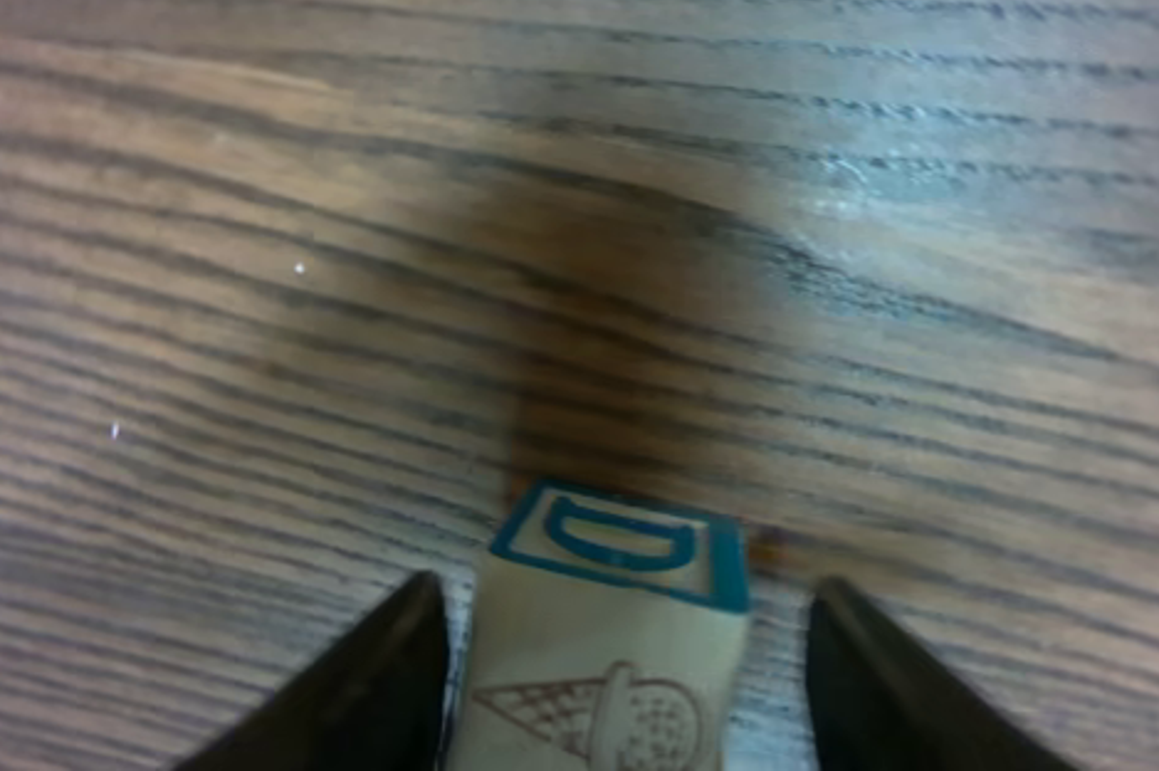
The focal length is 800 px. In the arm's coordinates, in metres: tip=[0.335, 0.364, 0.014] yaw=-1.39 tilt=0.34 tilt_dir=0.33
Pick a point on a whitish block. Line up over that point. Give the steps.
Whitish block: pixel (611, 619)
Where the gripper would land: (621, 617)
Offset right in the image ≈ -0.001 m
Offset up in the image ≈ 0.005 m
Image right, in the arm's axes = (cos(yaw), sin(yaw)) = (cos(-1.39), sin(-1.39)) = (0.180, -0.984)
Image up, in the arm's axes = (-sin(yaw), cos(yaw)) = (0.984, 0.180)
Move = offset right · image right + offset up · image up = -0.001 · (0.180, -0.984) + 0.005 · (0.984, 0.180) = (0.005, 0.002) m
New position = tip + move = (0.335, 0.364) + (0.005, 0.002) = (0.340, 0.366) m
Distance to move = √(0.005² + 0.002²) = 0.005 m
Already lined up (within 0.02 m)? 0.005 < 0.02, so yes
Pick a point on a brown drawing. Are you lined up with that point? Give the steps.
Brown drawing: pixel (621, 720)
Where the gripper would land: (621, 617)
Offset right in the image ≈ 0.000 m
Offset up in the image ≈ -0.005 m
Image right, in the arm's axes = (cos(yaw), sin(yaw)) = (cos(-1.39), sin(-1.39)) = (0.180, -0.984)
Image up, in the arm's axes = (-sin(yaw), cos(yaw)) = (0.984, 0.180)
Move = offset right · image right + offset up · image up = 0.000 · (0.180, -0.984) + (-0.005) · (0.984, 0.180) = (-0.005, -0.001) m
New position = tip + move = (0.335, 0.364) + (-0.005, -0.001) = (0.330, 0.363) m
Distance to move = √((-0.005)² + (-0.001)²) = 0.005 m
Lined up (within 0.02 m)? 0.005 < 0.02, so yes
